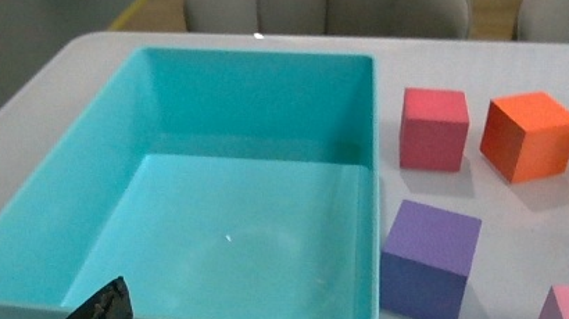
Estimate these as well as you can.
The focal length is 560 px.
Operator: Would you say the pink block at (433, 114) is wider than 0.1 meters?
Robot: no
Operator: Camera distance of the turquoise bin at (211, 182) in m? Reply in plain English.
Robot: The depth at the turquoise bin at (211, 182) is 0.53 meters.
